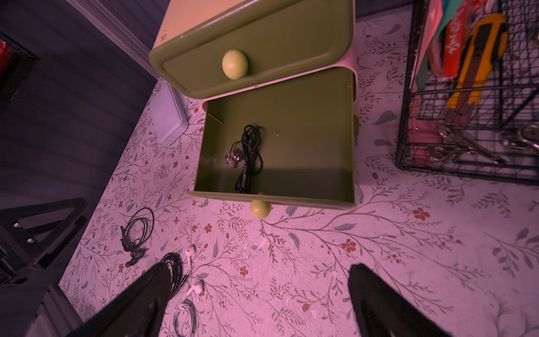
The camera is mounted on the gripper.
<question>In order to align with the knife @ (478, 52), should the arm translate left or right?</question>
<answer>Hmm, right.</answer>
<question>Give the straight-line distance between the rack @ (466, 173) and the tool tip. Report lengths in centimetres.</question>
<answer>It measures 27.1 centimetres.</answer>
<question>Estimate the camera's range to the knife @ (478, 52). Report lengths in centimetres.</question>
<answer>24.0 centimetres.</answer>
